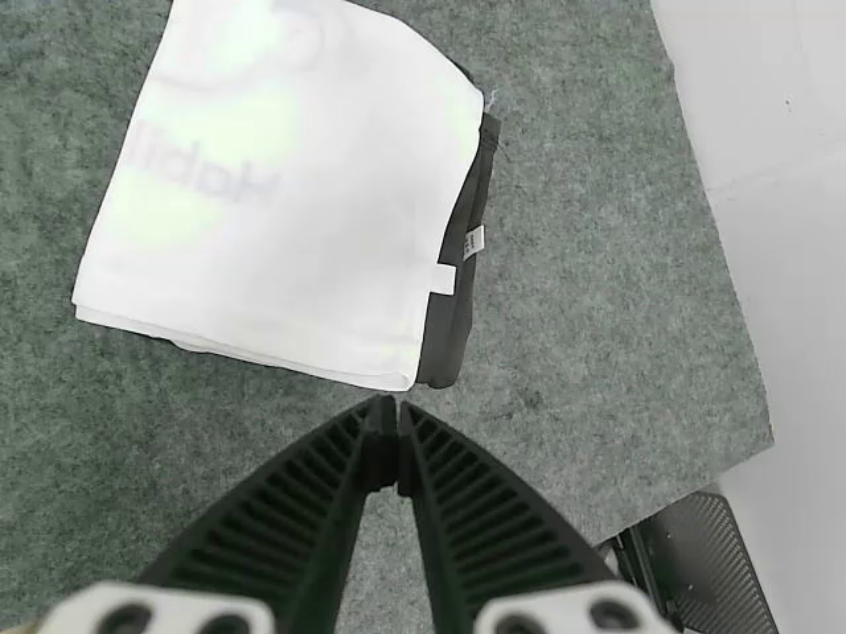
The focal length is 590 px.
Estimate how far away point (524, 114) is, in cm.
39.0
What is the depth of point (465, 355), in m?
0.359
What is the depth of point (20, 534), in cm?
26.1
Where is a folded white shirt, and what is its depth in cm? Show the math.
Location: (278, 185)
Endpoints: (123, 144), (481, 222)
Apparent span = √((481 - 123)² + (222 - 144)²) = 366 px
True span ≈ 16.1 cm
Distance = focal length · true span / apparent span = 590 · 16.1 / 366 = 26.0 cm
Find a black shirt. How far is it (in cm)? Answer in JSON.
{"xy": [456, 304], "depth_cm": 28.6}
